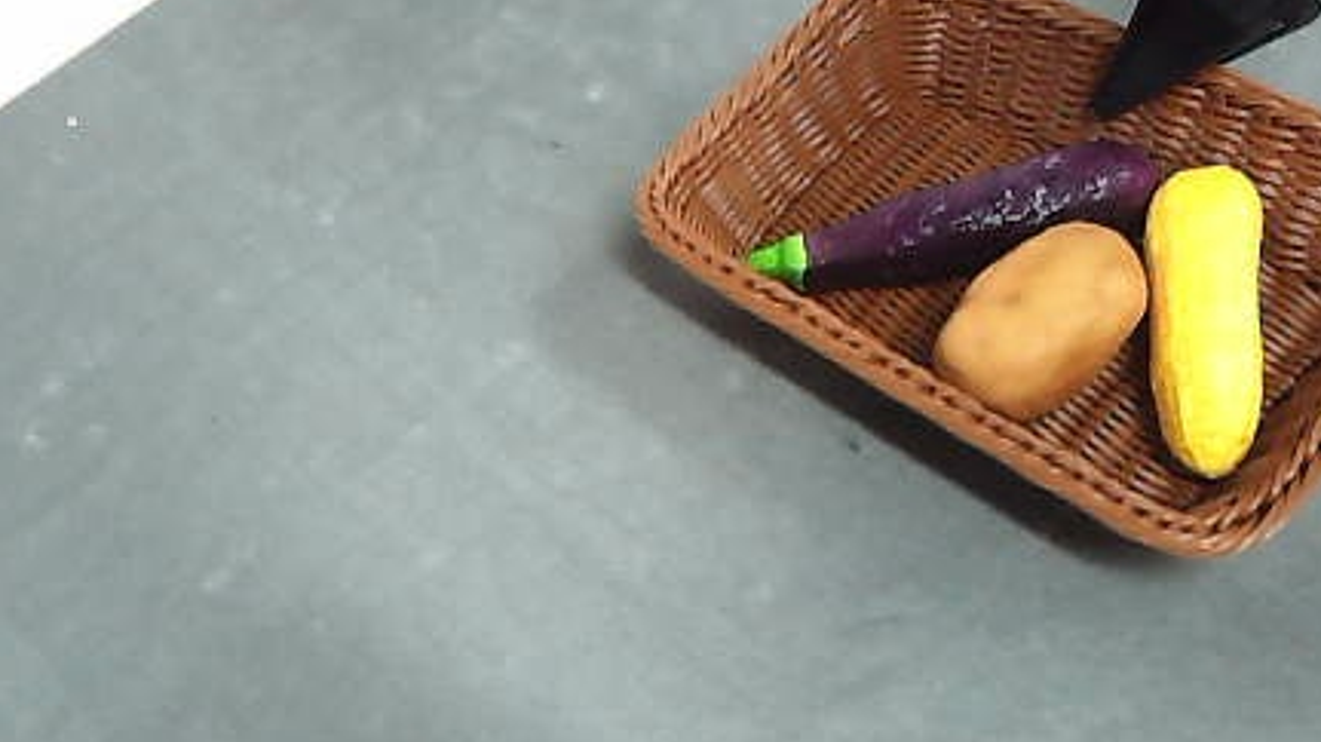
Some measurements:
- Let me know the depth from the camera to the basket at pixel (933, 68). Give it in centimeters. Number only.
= 65.5
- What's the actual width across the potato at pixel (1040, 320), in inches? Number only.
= 2.2
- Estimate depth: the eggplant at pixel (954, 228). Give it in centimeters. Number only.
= 56.6
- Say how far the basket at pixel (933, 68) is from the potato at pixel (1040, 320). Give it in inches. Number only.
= 7.7
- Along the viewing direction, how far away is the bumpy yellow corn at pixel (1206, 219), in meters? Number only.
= 0.531
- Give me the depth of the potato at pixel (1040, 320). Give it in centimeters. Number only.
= 51.8
